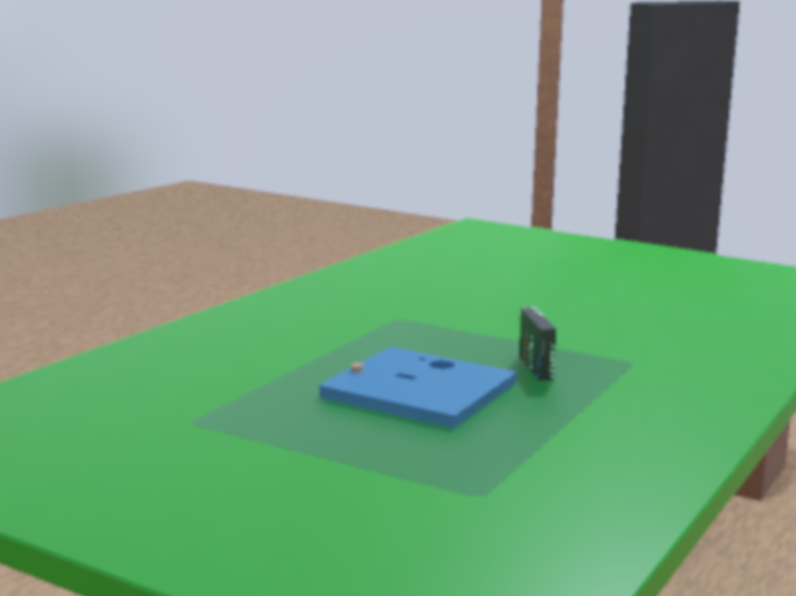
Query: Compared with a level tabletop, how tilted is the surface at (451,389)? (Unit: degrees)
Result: 0
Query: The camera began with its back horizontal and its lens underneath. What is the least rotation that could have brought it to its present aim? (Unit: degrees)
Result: 74
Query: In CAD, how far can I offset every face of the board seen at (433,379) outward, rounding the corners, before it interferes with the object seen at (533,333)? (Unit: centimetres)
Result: 2.7
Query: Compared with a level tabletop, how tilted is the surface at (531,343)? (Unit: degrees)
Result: 90
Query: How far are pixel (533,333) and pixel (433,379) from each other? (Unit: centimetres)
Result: 13.1
